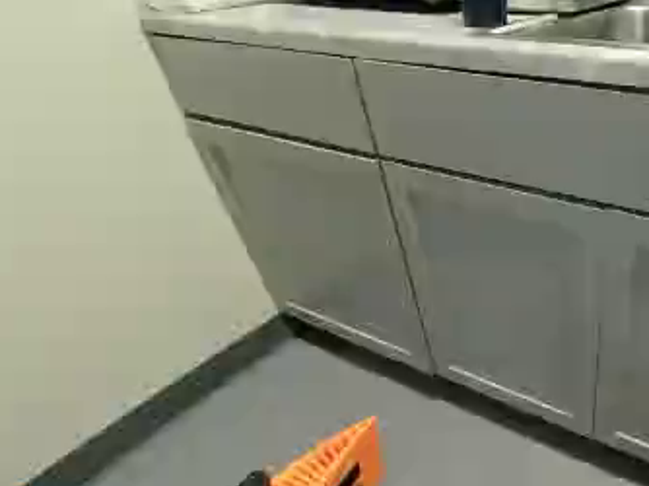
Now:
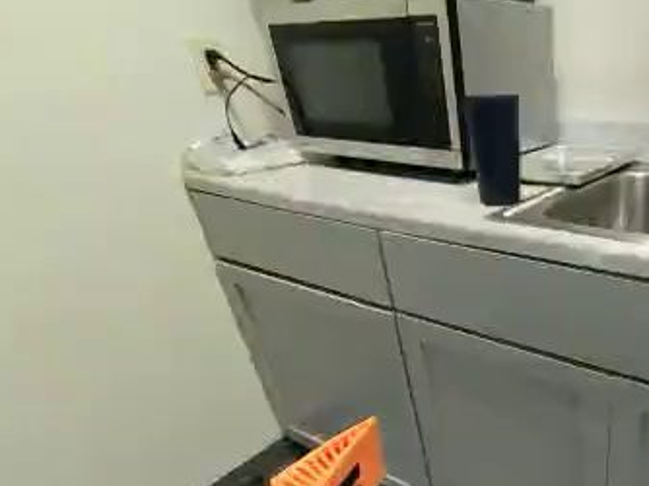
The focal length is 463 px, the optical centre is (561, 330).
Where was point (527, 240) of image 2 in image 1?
[514, 54]
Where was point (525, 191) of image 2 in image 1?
[513, 18]
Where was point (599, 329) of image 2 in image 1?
[593, 155]
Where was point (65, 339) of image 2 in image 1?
[40, 197]
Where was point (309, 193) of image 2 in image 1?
[277, 25]
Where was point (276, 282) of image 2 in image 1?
[253, 137]
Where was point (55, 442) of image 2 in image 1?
[48, 305]
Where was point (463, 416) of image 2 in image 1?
[456, 271]
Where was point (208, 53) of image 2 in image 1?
out of view
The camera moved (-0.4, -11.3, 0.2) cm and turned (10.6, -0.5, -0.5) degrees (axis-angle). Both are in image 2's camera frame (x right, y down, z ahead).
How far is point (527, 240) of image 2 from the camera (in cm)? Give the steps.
Same point in image 1: (514, 54)
Lens distortion: small
Without the rotation = (514, 54) rotated by (-10.6, 0.5, 0.5) degrees = (524, 159)
Parallax in y = 159 - 240 = -81 px
Pixels from centre = 159 - 330 = -171 px
Depth = (focal length * move down - pixels from centre * move ahead) / parallax = (463 * (-11.3) - (-171) * 0.2) / (-81) = (-5231.9 - (-34.2)) / (-81) = -5197.7 / (-81) = 64.2 cm
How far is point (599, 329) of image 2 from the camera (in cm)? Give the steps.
Same point in image 1: (593, 155)
Lens distortion: small
Without the rotation = (593, 155) rotated by (-10.6, 0.5, 0.5) degrees = (596, 248)
Parallax in y = 248 - 329 = -81 px
Pixels from centre = 248 - 330 = -82 px
Depth = (focal length * move down - pixels from centre * move ahead) / parallax = (463 * (-11.3) - (-82) * 0.2) / (-81) = (-5231.9 - (-16.4)) / (-81) = -5215.5 / (-81) = 64.4 cm
